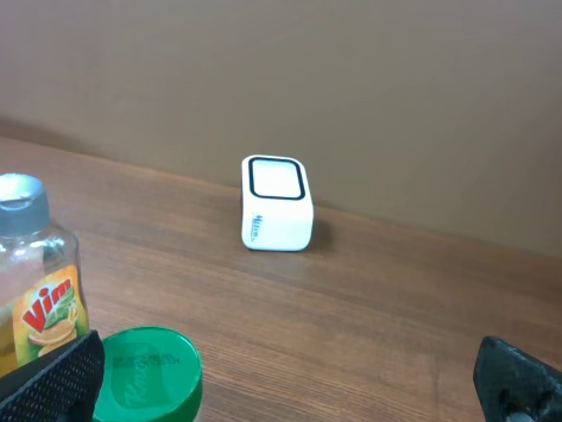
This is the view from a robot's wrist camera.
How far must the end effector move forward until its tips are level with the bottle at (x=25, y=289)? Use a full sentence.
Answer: Looking down the gripper's axis, the fingertips are behind the bottle at (x=25, y=289) by 105 millimetres.
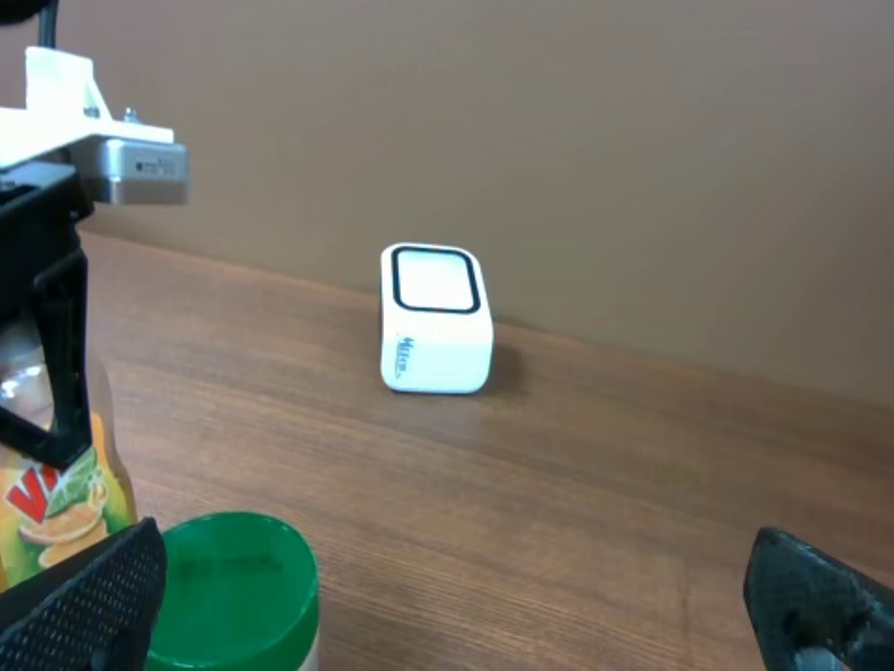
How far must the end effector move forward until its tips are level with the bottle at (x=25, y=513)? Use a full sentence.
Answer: Looking down the gripper's axis, the fingertips are behind the bottle at (x=25, y=513) by 97 millimetres.
